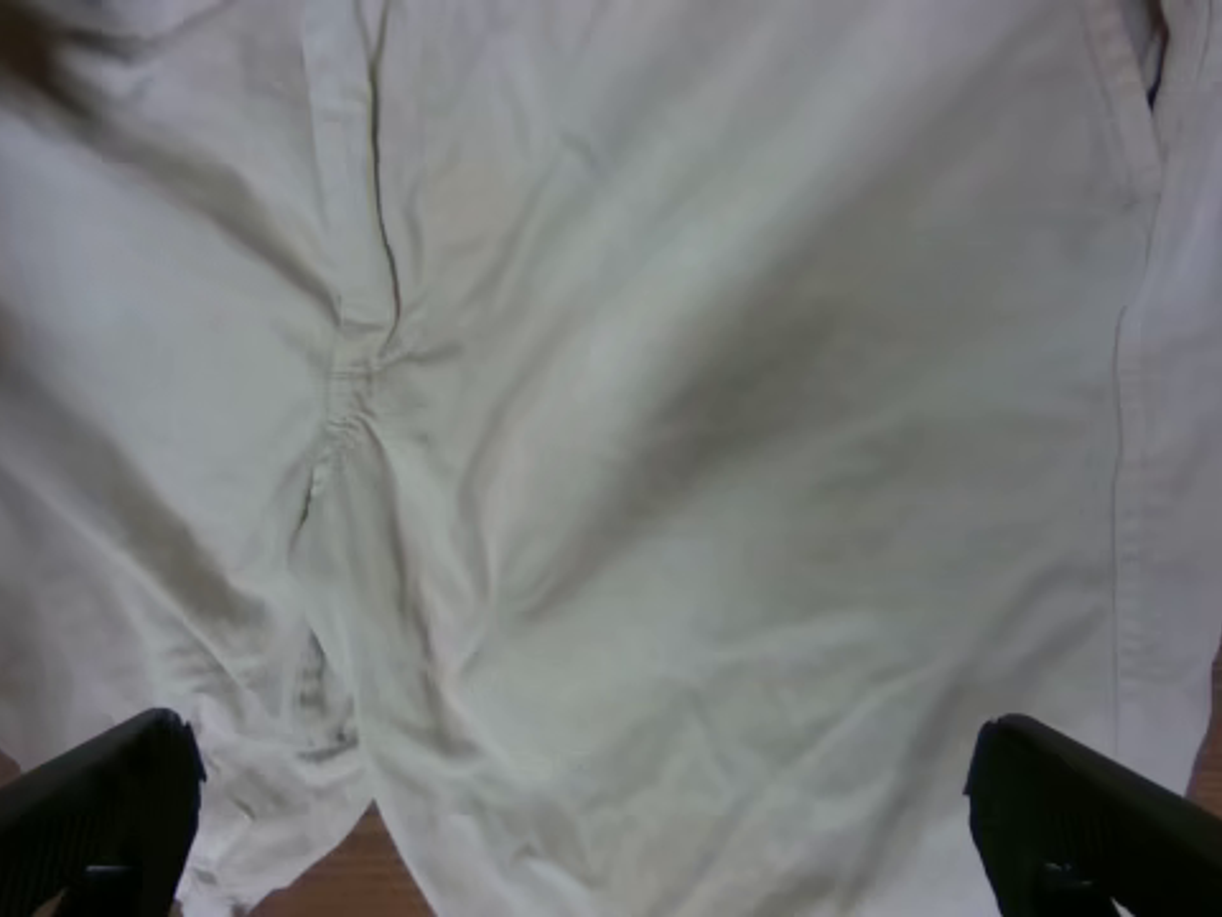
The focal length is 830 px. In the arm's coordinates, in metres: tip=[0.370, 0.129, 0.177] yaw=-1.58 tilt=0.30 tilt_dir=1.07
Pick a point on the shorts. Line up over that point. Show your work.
Shorts: at (553, 398)
Spot straight below the gripper: (739, 407)
Gap right in the image ~ -0.063 m
Gap up in the image ~ -0.002 m
Image right, in the arm's axes = (cos(yaw), sin(yaw)) = (cos(-1.58), sin(-1.58)) = (-0.009, -1.000)
Image up, in the arm's axes = (-sin(yaw), cos(yaw)) = (1.000, -0.009)
Move = gap right * image right + gap up * image up = -0.063 * (-0.009, -1.000) + (-0.002) * (1.000, -0.009) = (-0.001, 0.063) m
New position = tip + move = (0.370, 0.129) + (-0.001, 0.063) = (0.369, 0.192) m
Distance to move = sqrt((-0.001)**2 + 0.063**2) = 0.063 m
Lined up to begin with (within 0.02 m)? 0.063 >= 0.02, so no
